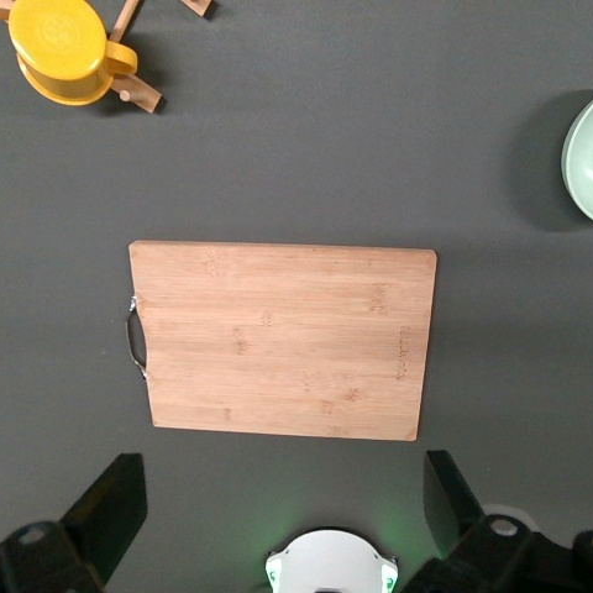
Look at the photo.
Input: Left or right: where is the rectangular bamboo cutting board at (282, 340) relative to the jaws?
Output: left
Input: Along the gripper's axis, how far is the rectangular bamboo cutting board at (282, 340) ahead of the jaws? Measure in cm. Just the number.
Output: 38.4
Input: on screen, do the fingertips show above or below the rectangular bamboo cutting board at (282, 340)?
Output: below
